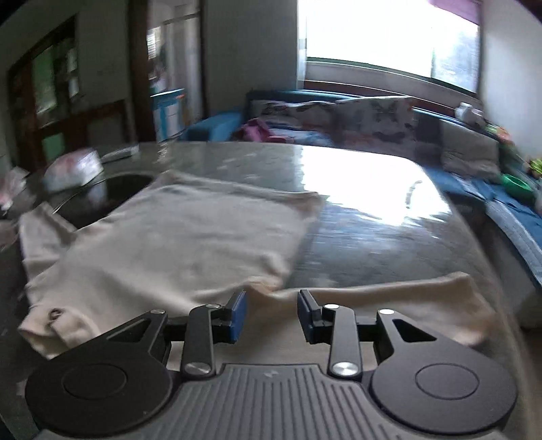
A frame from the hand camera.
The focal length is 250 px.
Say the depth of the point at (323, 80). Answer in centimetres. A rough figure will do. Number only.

214

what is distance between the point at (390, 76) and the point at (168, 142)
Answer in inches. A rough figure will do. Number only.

95

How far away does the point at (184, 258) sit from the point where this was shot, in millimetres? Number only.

242

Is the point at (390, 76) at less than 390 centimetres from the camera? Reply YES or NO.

YES

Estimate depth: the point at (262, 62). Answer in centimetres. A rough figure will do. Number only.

166

